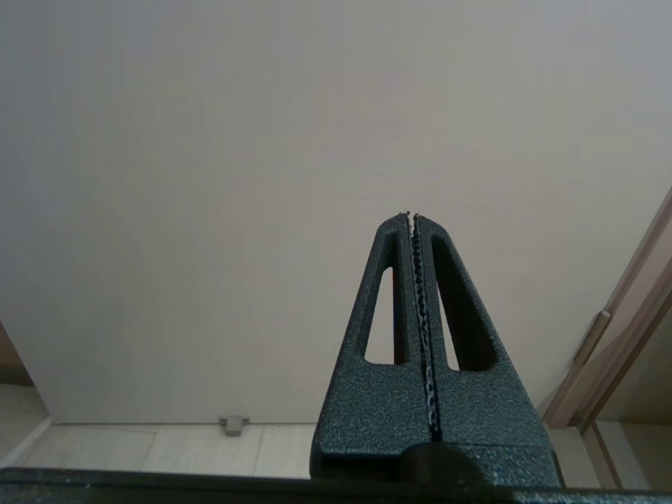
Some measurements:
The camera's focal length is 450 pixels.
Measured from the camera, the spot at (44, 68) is 486 mm away.
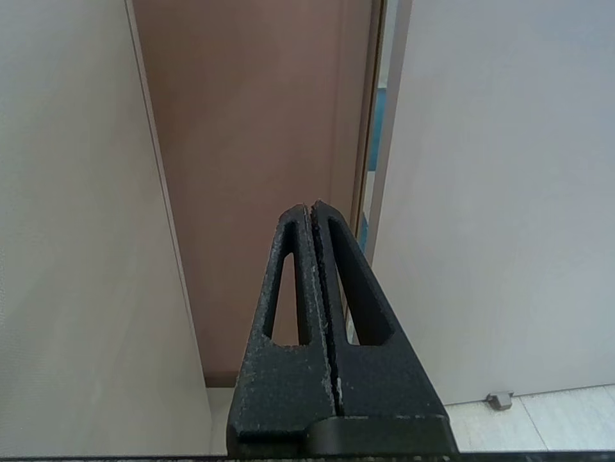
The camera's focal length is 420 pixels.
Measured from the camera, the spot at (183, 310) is 631 mm away.
